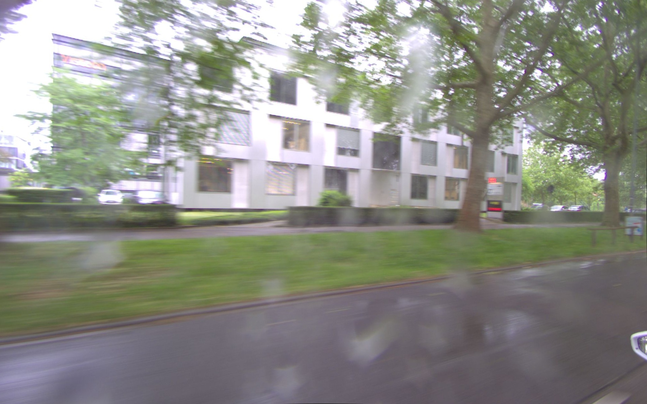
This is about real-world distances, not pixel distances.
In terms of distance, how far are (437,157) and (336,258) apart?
30141 millimetres

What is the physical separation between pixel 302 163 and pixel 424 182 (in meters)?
14.2

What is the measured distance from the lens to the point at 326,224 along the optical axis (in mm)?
14190

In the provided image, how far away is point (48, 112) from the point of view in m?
32.2

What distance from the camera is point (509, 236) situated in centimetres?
1235

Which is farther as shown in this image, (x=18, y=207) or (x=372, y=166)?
(x=372, y=166)

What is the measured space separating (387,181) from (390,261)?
2425 cm

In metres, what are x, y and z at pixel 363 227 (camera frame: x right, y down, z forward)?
(1.44, 0.84, 12.84)

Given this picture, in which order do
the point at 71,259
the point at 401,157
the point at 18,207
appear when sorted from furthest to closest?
the point at 401,157
the point at 18,207
the point at 71,259

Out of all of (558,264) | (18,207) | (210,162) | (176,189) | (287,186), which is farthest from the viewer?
(210,162)

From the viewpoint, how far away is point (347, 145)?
31.2m

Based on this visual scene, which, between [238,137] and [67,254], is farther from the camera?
[238,137]

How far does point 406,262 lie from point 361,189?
22421 millimetres

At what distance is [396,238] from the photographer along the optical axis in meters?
10.5

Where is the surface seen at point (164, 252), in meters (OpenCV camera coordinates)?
(-3.51, 1.01, 7.24)

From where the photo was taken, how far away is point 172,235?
9.25 meters

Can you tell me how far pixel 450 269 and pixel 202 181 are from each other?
19330mm

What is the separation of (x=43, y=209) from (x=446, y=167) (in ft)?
111

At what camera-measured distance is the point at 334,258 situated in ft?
24.7

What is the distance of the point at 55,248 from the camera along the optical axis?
22.1 ft

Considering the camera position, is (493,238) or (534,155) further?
(534,155)

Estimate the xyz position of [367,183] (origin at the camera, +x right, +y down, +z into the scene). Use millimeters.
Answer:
(3781, -1807, 30185)

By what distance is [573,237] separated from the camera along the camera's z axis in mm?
13934
